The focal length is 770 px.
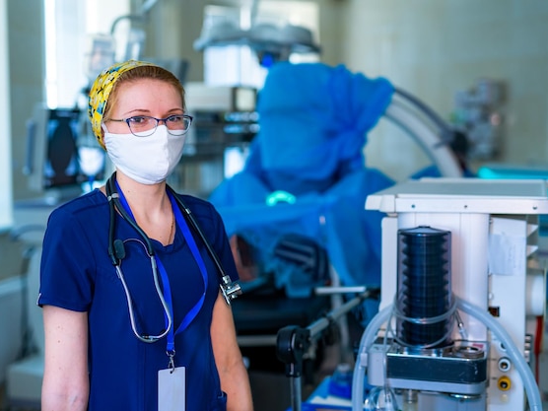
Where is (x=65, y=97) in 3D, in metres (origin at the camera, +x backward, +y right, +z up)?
(-4.23, -1.15, 0.60)

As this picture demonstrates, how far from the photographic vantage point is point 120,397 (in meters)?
1.22

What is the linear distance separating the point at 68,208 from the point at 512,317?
2.55 ft

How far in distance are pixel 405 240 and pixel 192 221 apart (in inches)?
14.1

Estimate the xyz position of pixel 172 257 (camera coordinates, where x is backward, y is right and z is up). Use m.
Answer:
(-1.25, -0.16, -0.08)

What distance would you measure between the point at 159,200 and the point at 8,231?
2.44m

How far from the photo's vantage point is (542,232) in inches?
80.1

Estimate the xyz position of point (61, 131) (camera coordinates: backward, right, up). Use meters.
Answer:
(-3.00, -0.83, 0.29)

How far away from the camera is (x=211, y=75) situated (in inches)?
232

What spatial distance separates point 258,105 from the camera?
9.01ft

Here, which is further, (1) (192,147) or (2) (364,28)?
(2) (364,28)

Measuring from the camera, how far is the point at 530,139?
494 cm

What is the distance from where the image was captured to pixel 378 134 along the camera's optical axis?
627 cm

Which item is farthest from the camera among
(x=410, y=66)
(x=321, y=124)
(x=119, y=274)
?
(x=410, y=66)

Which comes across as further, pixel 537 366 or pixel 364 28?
pixel 364 28

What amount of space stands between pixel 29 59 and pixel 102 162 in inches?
30.3

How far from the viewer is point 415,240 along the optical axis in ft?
4.12

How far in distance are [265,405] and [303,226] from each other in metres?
0.61

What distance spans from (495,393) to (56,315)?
0.76 metres

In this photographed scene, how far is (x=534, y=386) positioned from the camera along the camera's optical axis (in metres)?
1.27

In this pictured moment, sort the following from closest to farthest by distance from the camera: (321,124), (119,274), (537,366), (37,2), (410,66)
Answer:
(119,274) < (537,366) < (321,124) < (37,2) < (410,66)

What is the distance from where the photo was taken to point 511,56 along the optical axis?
5073mm

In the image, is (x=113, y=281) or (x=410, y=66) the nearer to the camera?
(x=113, y=281)
